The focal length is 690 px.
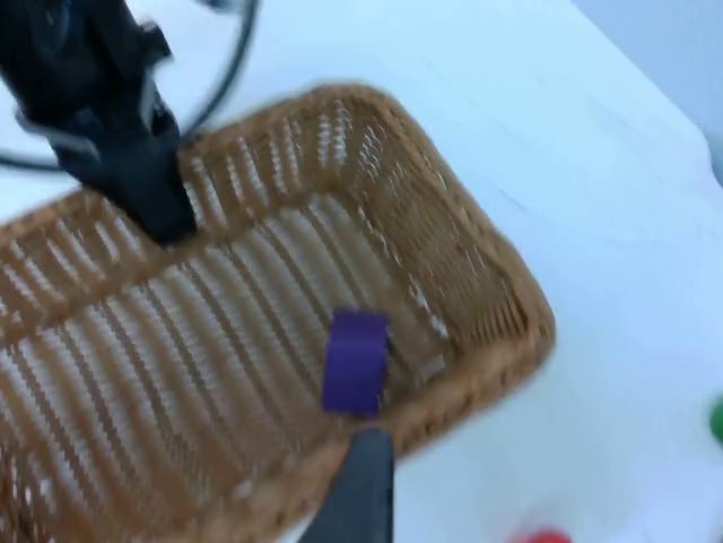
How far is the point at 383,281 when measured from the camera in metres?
0.50

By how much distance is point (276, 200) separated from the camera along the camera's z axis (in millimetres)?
515

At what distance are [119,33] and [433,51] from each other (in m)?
0.37

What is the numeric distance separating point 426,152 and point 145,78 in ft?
0.62

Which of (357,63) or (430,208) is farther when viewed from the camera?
(357,63)

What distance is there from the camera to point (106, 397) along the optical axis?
0.46 m

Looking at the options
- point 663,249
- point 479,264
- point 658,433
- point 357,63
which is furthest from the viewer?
point 357,63

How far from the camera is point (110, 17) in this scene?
11.72 inches

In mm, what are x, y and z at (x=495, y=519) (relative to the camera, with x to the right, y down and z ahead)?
(86, 146, 441)

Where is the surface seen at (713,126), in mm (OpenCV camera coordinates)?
(306, -143, 603)

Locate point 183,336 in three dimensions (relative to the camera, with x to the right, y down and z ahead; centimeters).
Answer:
(-12.2, 3.1, 47.7)

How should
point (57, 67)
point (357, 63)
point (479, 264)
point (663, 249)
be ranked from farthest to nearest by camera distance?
point (357, 63) > point (663, 249) > point (479, 264) > point (57, 67)

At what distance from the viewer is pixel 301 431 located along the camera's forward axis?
0.45 meters

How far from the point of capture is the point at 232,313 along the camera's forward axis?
0.49m

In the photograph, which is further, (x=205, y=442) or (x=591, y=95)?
(x=591, y=95)

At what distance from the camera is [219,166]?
445 mm

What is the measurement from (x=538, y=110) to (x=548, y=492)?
1.062 feet

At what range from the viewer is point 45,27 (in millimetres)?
286

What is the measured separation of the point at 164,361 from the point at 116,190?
16.4 cm

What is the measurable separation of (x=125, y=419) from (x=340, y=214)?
0.694 ft

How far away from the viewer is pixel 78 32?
294 millimetres

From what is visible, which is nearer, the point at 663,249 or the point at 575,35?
the point at 663,249

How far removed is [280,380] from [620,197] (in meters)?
0.31
